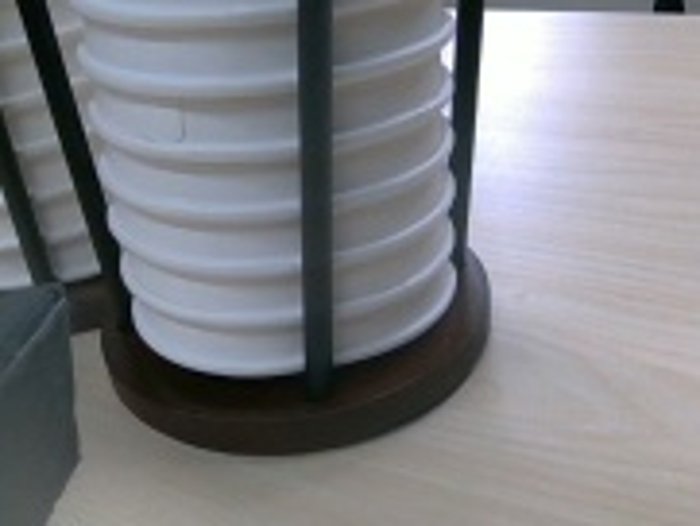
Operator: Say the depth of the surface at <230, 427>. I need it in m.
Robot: 0.196 m.
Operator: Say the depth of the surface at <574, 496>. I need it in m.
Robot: 0.179 m.
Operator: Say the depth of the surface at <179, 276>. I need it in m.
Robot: 0.191 m.
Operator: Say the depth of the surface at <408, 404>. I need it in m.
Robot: 0.200 m.
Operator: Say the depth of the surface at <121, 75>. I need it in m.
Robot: 0.173 m.
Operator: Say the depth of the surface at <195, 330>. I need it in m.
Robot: 0.197 m.
